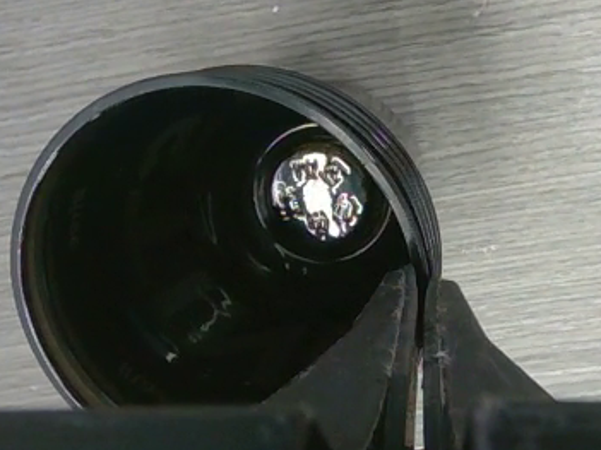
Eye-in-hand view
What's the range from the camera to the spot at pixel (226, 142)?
0.213 metres
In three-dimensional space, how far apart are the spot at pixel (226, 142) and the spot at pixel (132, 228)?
0.037 metres
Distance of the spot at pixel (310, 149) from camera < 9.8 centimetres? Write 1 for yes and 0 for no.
0
